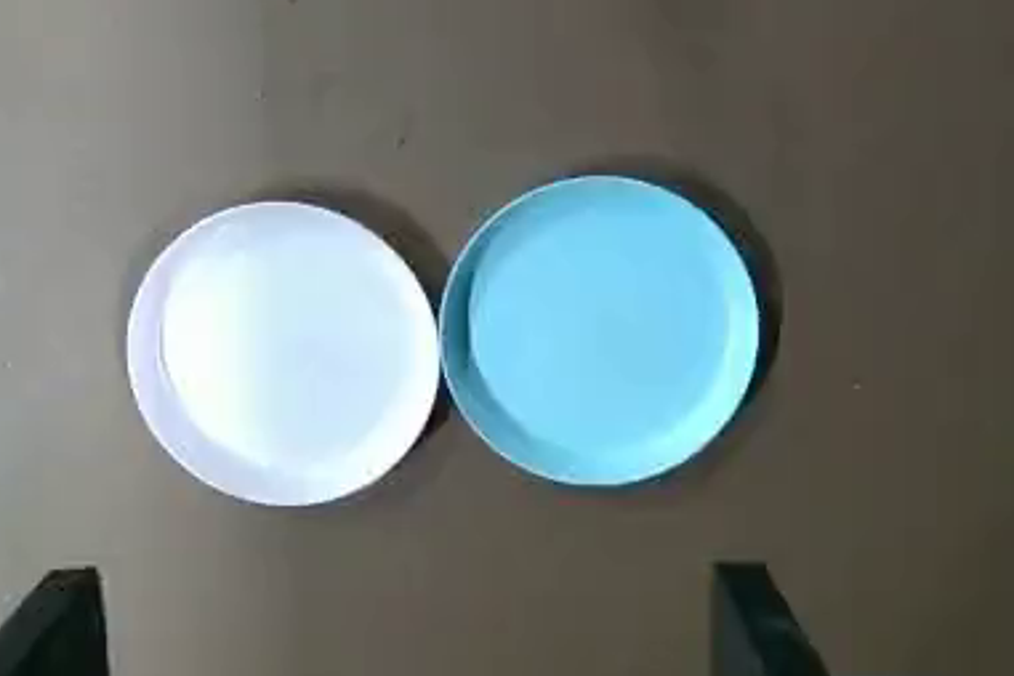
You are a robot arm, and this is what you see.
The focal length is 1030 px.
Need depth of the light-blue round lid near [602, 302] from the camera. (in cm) 60.5 cm.
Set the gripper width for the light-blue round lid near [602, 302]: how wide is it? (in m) 0.186 m.
